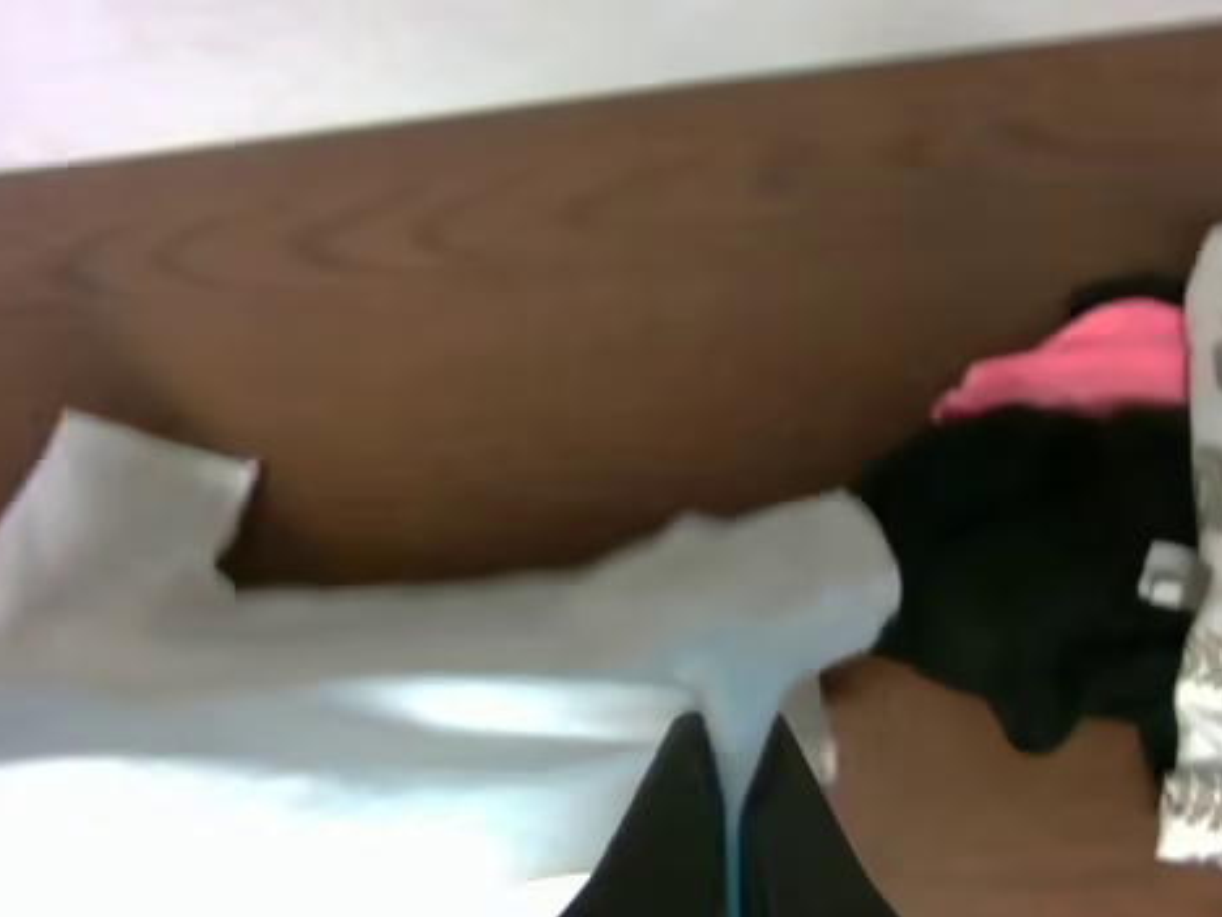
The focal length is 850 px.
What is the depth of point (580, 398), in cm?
52.8
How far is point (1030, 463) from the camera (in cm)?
39.6
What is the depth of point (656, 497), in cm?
49.6
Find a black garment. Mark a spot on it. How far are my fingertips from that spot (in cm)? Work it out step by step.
Where the fingertips would meet: at (726, 777), depth ≈ 9.5 cm
Black garment: at (1024, 500), depth ≈ 39.4 cm
Ahead = object depth - fingertip depth = 39.4 - 9.5 = 29.9 cm
Right of the fingertips ≈ 13.8 cm
Down from the fingertips ≈ -1.9 cm
Straight-line distance = √(ahead² + right² + down²) = √(29.9² + 13.8² + (-1.9)²) = 33.0 cm
